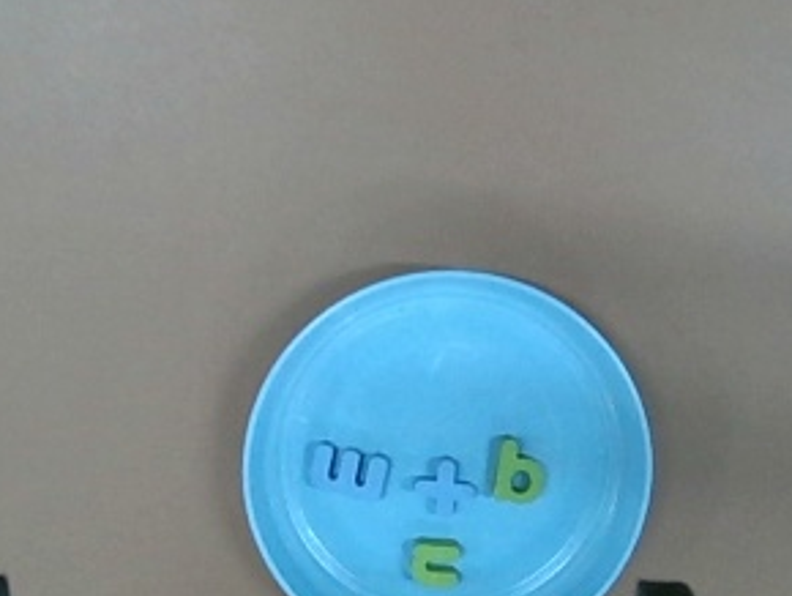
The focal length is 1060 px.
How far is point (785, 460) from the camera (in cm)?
55.2
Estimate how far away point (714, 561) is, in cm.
55.6
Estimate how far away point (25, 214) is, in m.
0.522
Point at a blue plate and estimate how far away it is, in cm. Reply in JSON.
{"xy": [449, 447], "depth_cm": 53.7}
